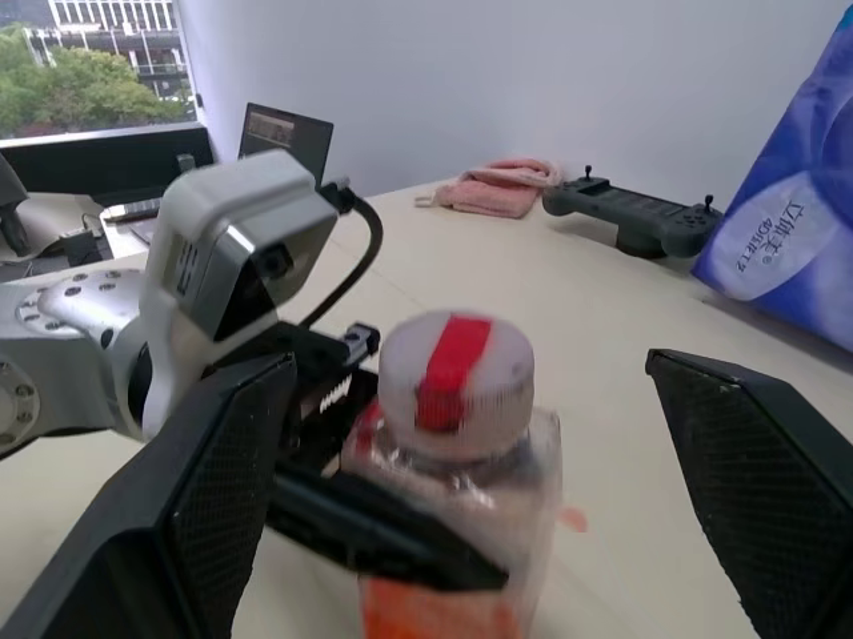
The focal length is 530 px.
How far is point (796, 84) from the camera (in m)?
0.516
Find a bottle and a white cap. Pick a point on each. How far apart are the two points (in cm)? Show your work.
Bottle: pixel (455, 438), depth ≈ 11.2 cm
White cap: pixel (455, 366), depth ≈ 11.4 cm
Offset in the image plane ≈ 1.5 cm
Depth offset = 11.4 − 11.2 = 0.2 cm
Total distance = √(offset in the image plane² + depth offset²) = √(1.5² + 0.2²) = 1.5 cm
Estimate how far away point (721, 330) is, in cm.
48.3
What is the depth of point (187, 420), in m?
0.072
